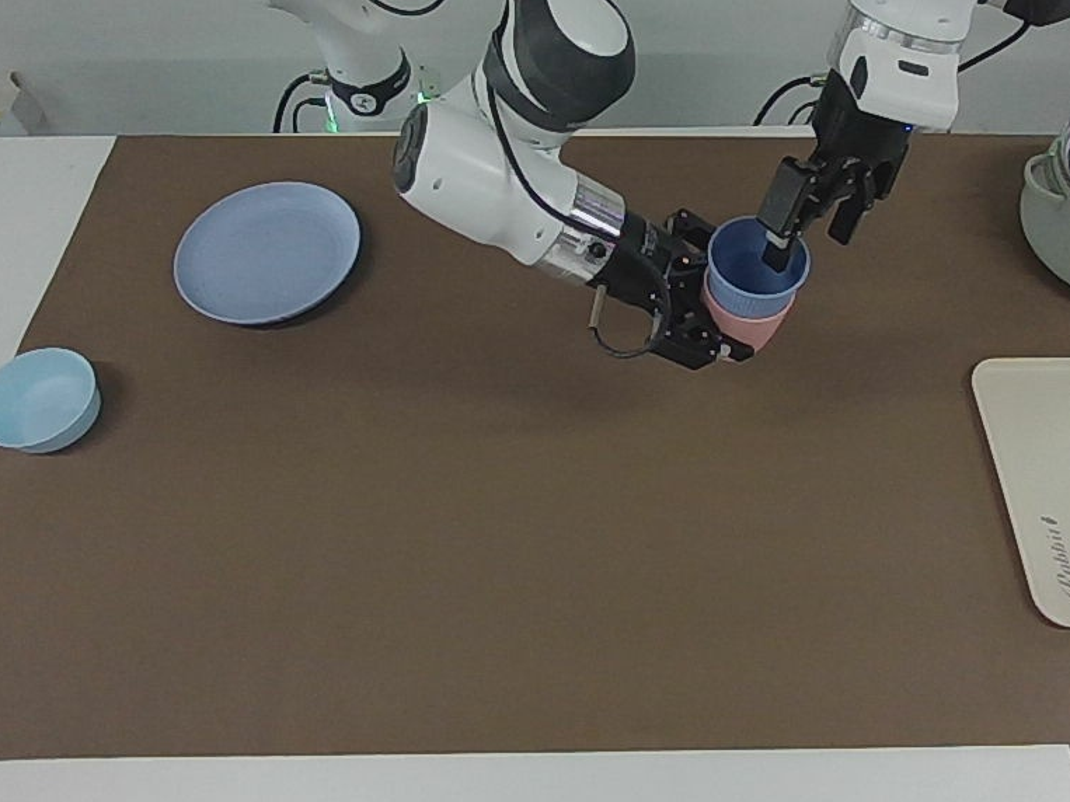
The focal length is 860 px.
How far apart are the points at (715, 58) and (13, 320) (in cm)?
139.8
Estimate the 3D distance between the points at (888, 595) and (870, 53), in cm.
55.6
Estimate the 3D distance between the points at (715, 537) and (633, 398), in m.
0.186
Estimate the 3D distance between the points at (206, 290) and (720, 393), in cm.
64.0
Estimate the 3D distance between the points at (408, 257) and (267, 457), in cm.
30.3
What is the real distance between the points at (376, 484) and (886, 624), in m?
0.549
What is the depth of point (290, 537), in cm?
89.2
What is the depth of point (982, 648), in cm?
84.2
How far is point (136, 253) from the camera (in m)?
1.104
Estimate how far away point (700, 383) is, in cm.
101.1
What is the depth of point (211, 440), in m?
0.953
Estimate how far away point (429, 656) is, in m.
0.830
